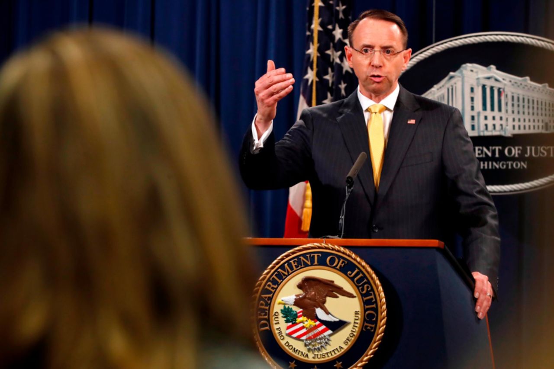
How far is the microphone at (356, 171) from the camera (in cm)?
471.1
